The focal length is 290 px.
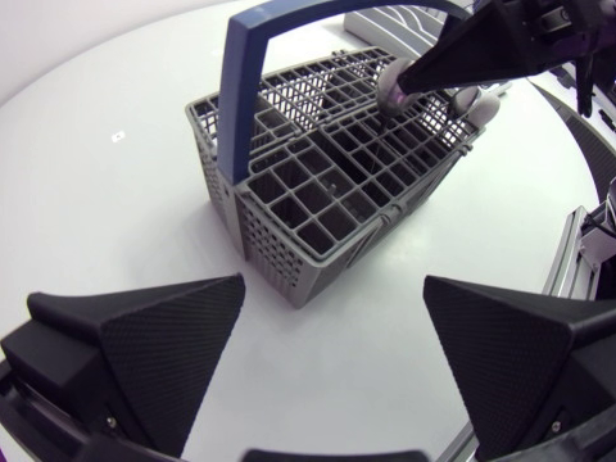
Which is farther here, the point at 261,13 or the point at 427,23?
the point at 427,23

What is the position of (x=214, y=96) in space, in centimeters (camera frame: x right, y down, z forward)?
(-7.0, -9.6, 18.9)

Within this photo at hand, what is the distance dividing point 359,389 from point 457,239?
0.652ft

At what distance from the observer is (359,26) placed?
480 millimetres

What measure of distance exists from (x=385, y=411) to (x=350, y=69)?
0.988 feet

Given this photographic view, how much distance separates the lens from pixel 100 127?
0.31 meters

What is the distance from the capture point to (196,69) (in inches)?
15.31

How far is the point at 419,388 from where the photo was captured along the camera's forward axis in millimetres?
223

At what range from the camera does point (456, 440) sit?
7.62 inches

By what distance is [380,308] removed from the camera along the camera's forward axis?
0.841ft

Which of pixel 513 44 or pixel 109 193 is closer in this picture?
pixel 513 44

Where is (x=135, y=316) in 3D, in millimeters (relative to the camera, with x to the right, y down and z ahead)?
(-38, 19, 54)

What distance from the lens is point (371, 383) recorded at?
8.78 inches

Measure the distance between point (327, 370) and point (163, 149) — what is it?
0.29 metres

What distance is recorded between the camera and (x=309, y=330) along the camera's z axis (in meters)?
0.24

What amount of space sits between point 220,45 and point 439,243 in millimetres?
484

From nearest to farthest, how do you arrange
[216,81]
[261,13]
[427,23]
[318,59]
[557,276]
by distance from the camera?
[261,13] → [318,59] → [557,276] → [216,81] → [427,23]
